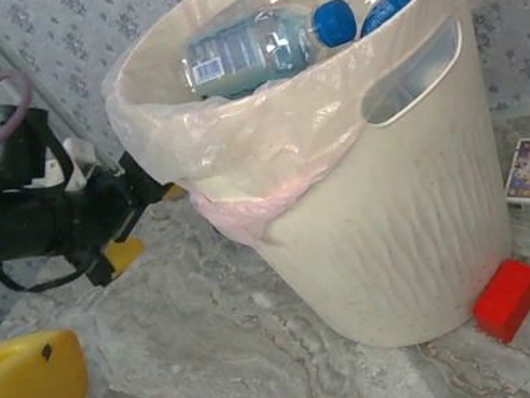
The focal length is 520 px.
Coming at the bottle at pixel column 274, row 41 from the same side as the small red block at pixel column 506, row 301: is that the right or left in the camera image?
right
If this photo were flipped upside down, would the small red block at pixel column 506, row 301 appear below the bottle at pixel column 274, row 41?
no
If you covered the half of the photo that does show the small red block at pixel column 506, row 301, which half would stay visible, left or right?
left
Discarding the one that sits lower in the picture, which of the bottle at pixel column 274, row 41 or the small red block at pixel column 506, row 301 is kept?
the bottle
